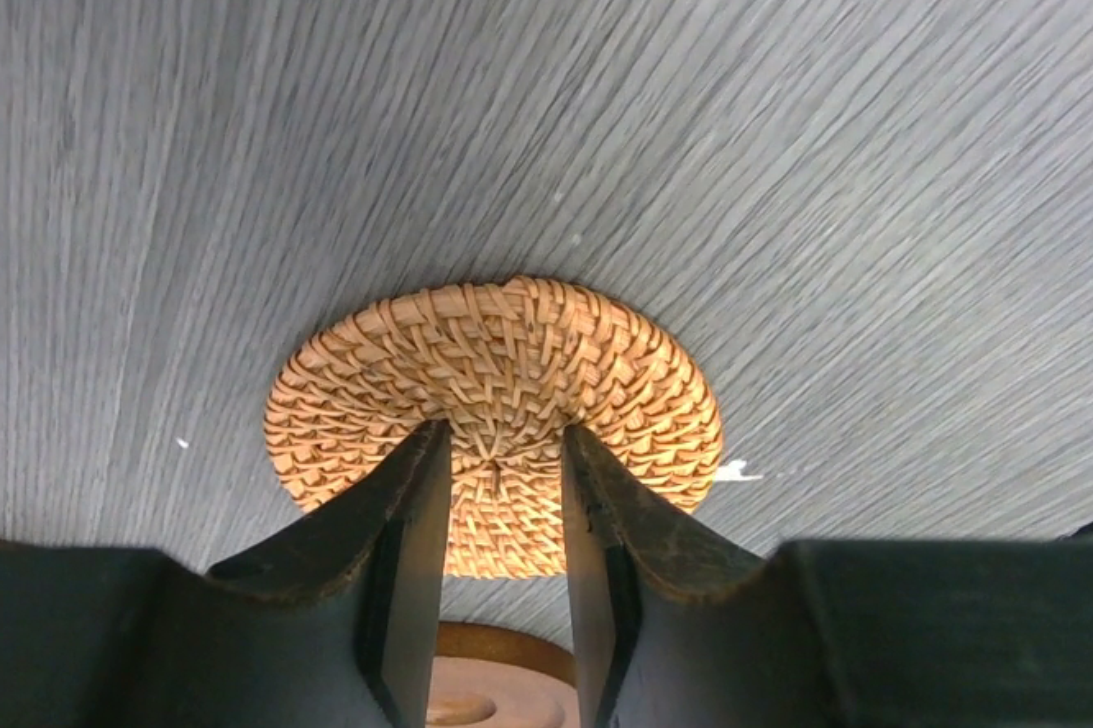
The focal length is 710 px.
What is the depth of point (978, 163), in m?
0.112
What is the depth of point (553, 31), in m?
0.098
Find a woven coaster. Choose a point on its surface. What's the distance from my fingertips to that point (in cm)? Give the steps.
Where the fingertips would meet: pixel (503, 434), depth ≈ 14.9 cm
Woven coaster: pixel (522, 356), depth ≈ 13.5 cm
Ahead = object depth - fingertip depth = 13.5 - 14.9 = -1.4 cm
Right of the fingertips ≈ 0.4 cm
Down from the fingertips ≈ -1.6 cm
Distance = √(ahead² + right² + down²) = √((-1.4)² + 0.4² + (-1.6)²) = 2.2 cm
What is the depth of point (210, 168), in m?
0.113
